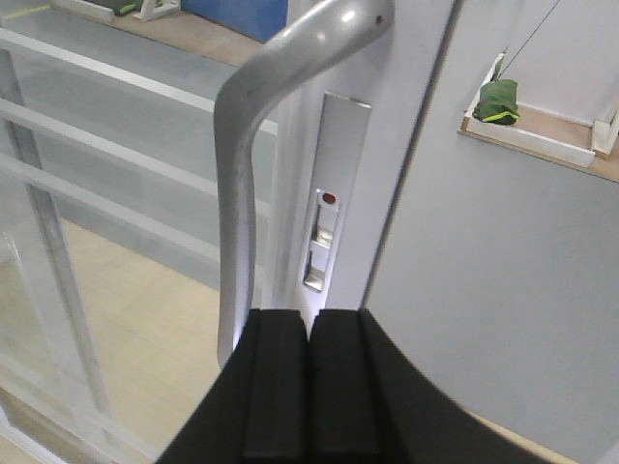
Query: What's the depth of the spot at 486,258 in this frame in m?
Result: 1.74 m
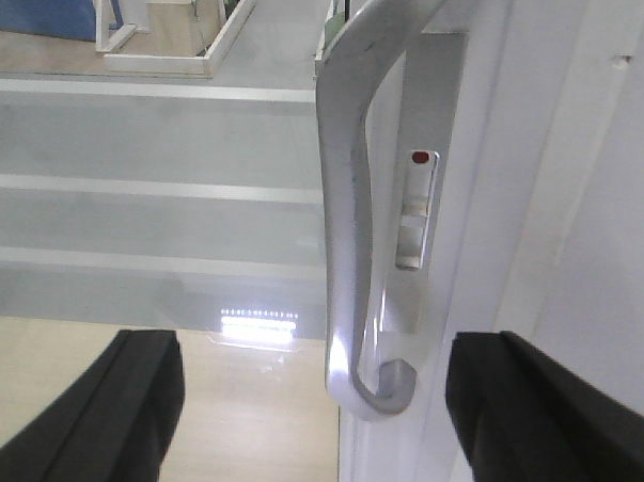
Query: What's the depth of the spot at 310,464 in this frame in m?
Result: 1.12 m
